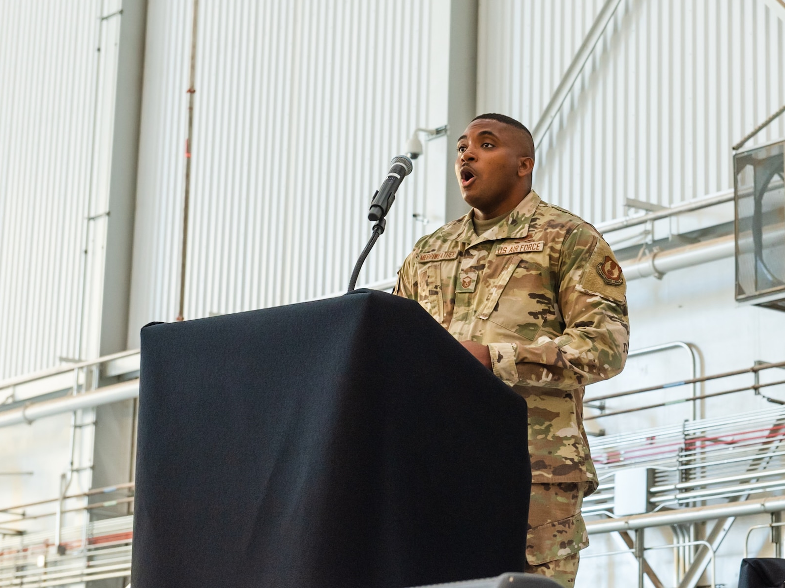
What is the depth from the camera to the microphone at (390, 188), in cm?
462.1
